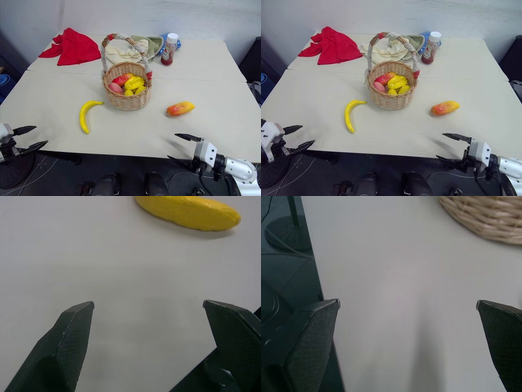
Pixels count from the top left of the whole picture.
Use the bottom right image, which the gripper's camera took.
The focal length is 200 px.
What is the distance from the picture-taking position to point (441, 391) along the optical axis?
132 mm

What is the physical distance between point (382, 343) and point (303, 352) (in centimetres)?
9.4

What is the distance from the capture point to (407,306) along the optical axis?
0.582ft

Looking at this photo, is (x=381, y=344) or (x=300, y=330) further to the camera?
(x=381, y=344)

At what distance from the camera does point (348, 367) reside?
0.137 meters

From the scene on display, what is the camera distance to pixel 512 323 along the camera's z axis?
0.072m

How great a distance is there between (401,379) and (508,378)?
7.8cm

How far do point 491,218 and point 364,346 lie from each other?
195 millimetres

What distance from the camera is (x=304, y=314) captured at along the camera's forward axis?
0.235 feet

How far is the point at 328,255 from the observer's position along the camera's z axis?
21.4cm

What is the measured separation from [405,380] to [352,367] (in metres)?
0.038

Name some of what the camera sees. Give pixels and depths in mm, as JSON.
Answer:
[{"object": "basket", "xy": [501, 210], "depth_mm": 210}]

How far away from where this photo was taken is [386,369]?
139 millimetres

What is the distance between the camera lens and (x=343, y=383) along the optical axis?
0.130 metres

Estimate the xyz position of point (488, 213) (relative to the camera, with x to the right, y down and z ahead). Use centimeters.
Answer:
(10.7, -8.9, 21.8)

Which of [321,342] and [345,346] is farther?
[345,346]

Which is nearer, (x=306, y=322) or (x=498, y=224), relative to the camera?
(x=306, y=322)

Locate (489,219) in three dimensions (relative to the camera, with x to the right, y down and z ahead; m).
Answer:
(0.109, -0.083, 0.220)
